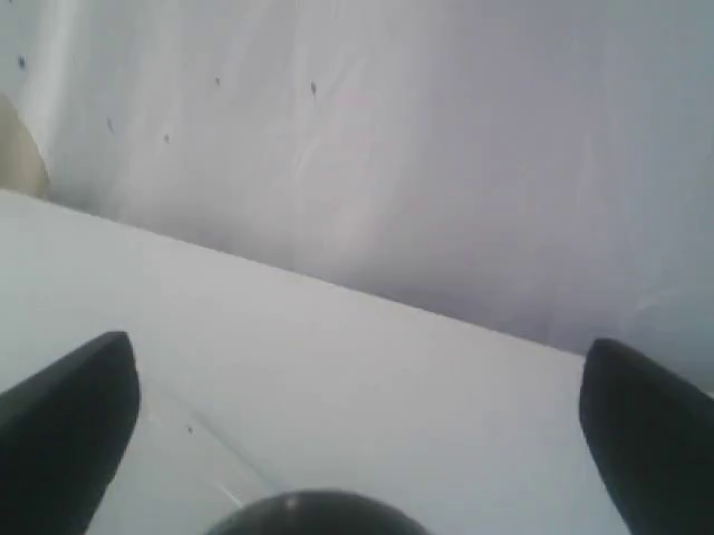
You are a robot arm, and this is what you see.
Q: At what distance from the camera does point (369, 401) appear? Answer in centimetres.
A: about 37.8 centimetres
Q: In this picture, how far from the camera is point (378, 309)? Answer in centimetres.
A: about 48.1 centimetres
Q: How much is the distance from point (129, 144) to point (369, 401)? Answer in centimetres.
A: about 40.6 centimetres
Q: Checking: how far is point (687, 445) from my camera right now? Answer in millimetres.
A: about 75 millimetres
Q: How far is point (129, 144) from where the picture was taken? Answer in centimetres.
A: about 60.5 centimetres
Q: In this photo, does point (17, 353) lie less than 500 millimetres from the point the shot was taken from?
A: yes
